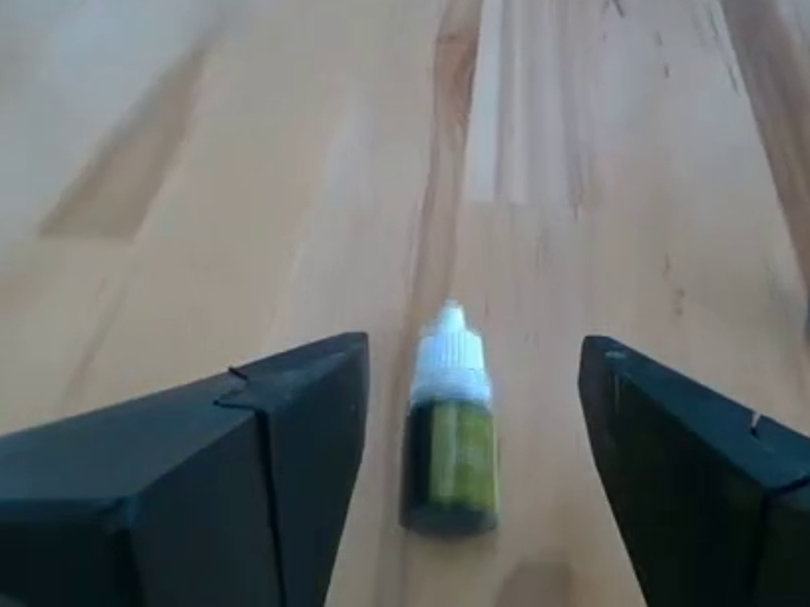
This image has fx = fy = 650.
From the image, the width of the bottle at (446, 448) is estimated at 0.7 inches.
From the lens, the bottle at (446, 448) is about 5.1 inches away.
